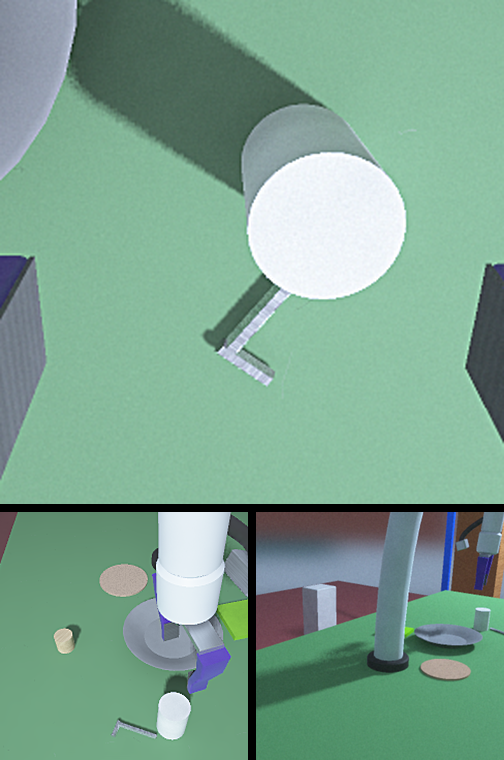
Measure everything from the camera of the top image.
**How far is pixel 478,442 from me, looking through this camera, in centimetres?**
28.4

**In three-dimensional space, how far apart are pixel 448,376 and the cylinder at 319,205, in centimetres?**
12.8

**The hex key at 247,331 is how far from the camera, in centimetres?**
25.0

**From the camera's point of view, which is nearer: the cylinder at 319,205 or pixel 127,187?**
cylinder at 319,205

